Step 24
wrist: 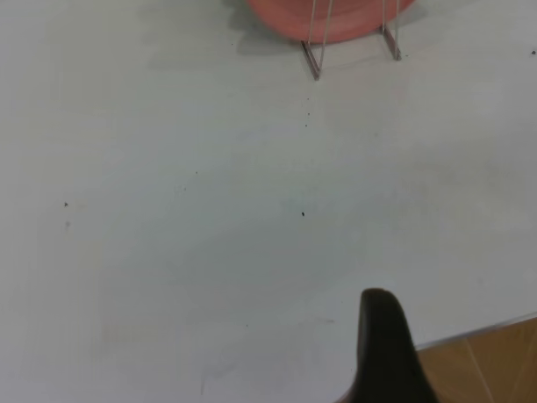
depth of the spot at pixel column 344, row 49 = 55.6 cm
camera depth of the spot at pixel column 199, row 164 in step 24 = 50.5 cm
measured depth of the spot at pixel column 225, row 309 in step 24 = 43.7 cm
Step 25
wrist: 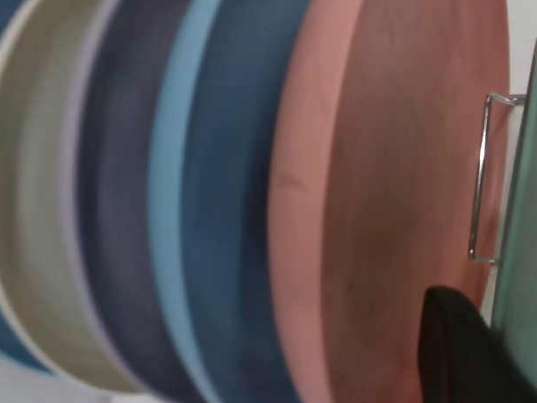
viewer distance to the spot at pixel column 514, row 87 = 28.1 cm
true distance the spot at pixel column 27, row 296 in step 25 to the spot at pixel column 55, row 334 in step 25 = 1.9 cm
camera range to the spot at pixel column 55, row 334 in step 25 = 21.2 cm
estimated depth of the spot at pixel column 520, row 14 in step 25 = 28.0 cm
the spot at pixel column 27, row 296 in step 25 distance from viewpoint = 20.7 cm
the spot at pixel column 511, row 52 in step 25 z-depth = 28.3 cm
